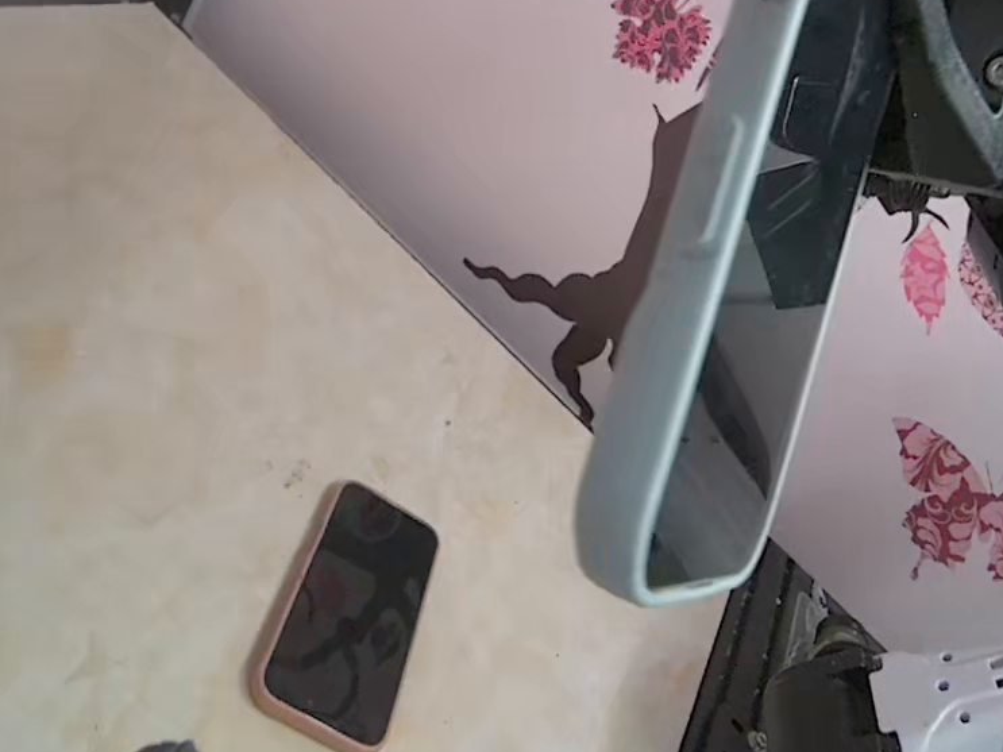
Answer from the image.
<question>Estimate the phone seen at x=335, y=646's real width, not how big it looks in the image. Tell me briefly.</question>
<answer>The breadth of the phone seen at x=335, y=646 is about 74 mm.</answer>
<question>How long does the phone seen at x=335, y=646 measure from end to end? Tell me briefly.</question>
<answer>The span of the phone seen at x=335, y=646 along its longest direction is 142 mm.</answer>
